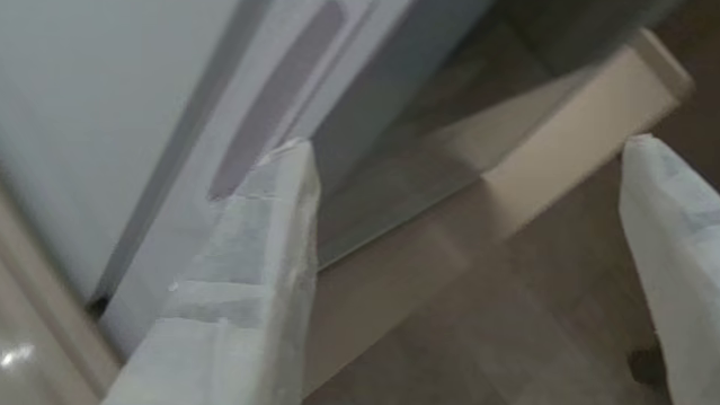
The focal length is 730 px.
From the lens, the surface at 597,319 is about 203.6 cm away.
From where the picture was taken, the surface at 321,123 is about 25.0 cm away.
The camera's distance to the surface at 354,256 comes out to 57.1 cm.
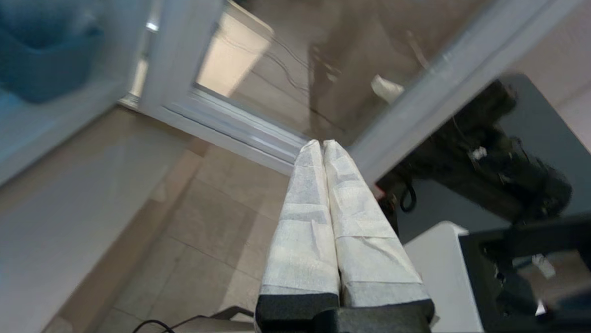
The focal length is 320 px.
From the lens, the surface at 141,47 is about 39.6 cm away.
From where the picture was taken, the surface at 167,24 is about 37.0 cm away.
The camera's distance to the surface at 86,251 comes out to 34.2 cm.
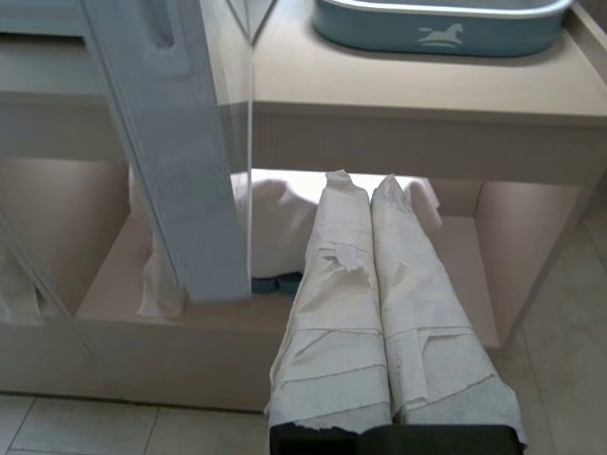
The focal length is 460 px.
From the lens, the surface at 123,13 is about 17.9 cm away.
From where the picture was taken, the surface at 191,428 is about 115.8 cm away.
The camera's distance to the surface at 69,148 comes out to 60.8 cm.
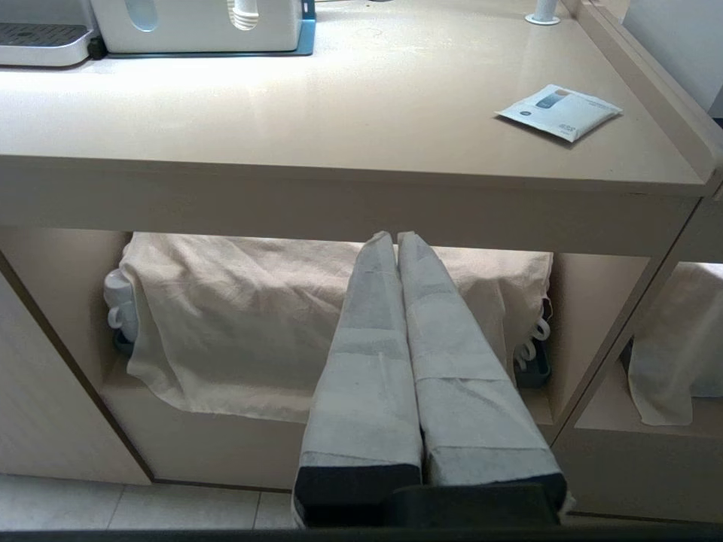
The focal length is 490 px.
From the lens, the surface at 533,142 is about 54.1 cm away.
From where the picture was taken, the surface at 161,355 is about 87.5 cm away.
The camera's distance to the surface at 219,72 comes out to 67.3 cm.
